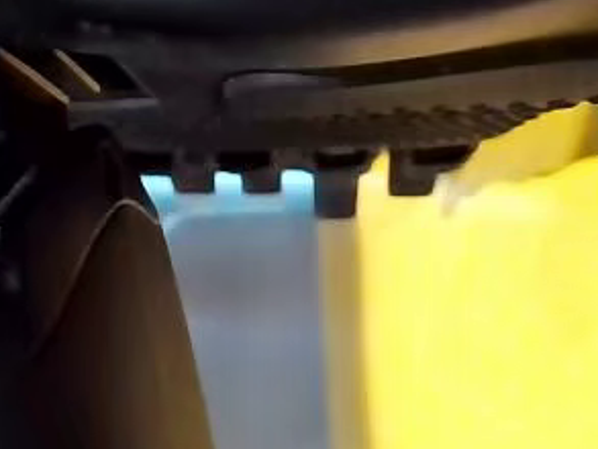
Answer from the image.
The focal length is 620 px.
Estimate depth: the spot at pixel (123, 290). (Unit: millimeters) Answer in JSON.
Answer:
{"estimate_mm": 66}
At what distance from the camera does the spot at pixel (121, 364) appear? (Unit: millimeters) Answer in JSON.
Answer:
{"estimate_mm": 64}
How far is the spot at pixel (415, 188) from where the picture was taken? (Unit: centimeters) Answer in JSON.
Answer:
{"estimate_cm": 11.1}
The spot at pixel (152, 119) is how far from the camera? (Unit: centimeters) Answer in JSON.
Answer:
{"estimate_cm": 7.0}
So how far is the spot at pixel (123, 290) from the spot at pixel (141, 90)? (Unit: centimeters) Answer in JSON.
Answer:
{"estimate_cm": 2.2}
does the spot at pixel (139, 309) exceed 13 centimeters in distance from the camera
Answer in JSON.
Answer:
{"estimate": false}
